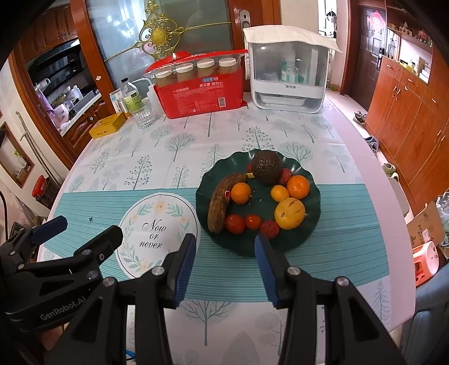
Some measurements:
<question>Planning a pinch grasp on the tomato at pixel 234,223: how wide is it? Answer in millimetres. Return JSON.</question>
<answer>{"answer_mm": 34}</answer>
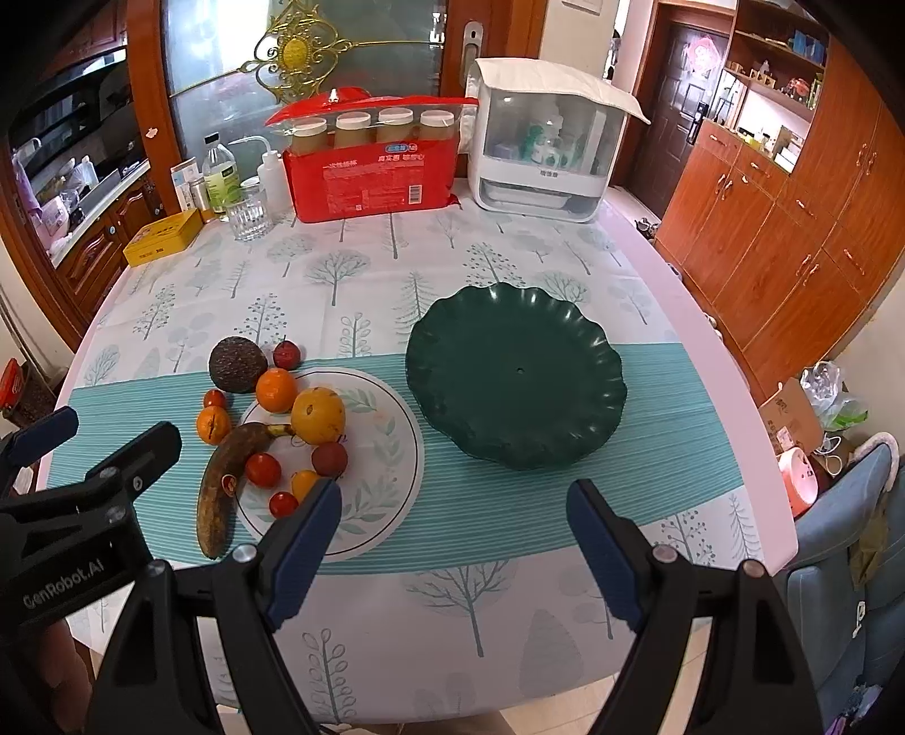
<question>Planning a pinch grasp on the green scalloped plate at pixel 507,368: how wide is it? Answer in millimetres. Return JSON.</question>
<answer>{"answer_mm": 240}</answer>
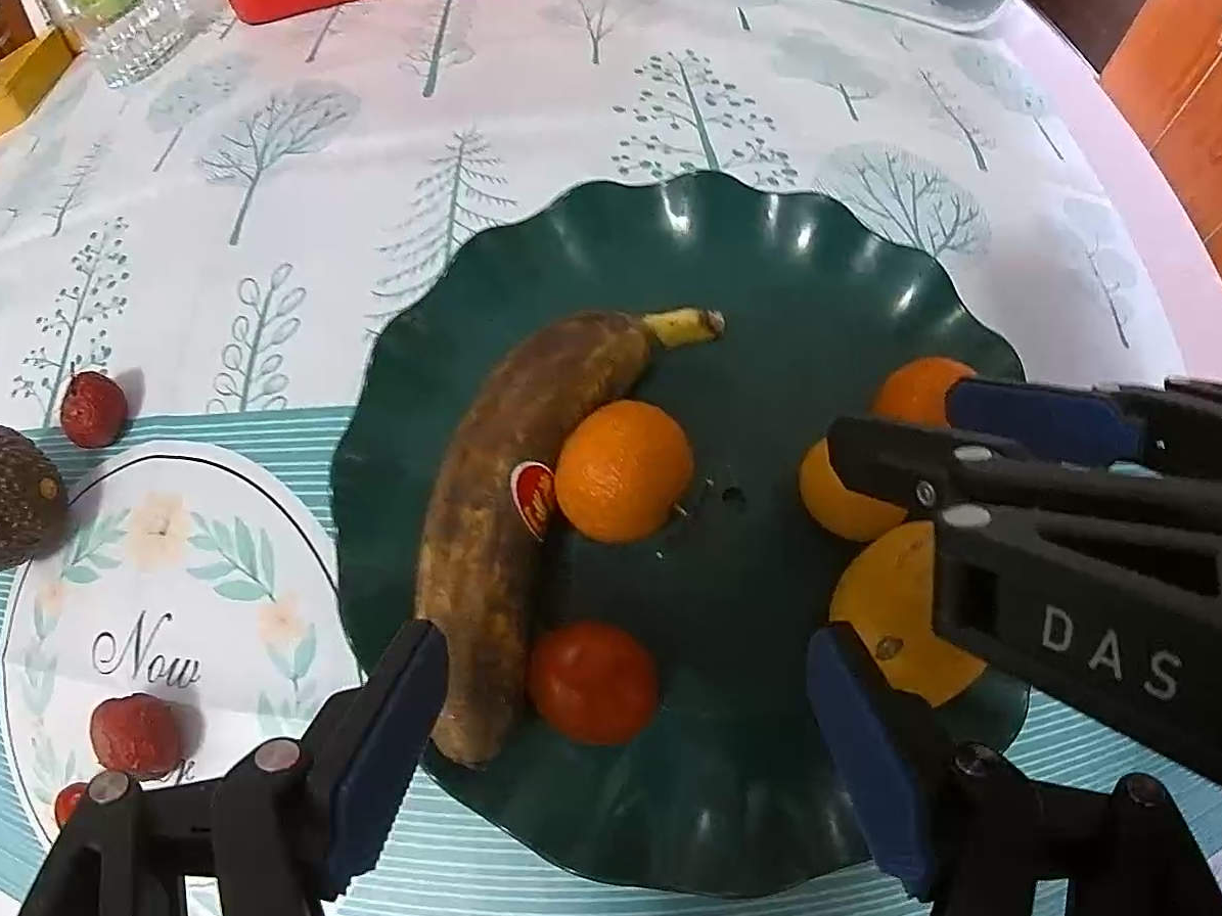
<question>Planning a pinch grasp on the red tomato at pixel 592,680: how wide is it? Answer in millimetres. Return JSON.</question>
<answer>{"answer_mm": 34}</answer>
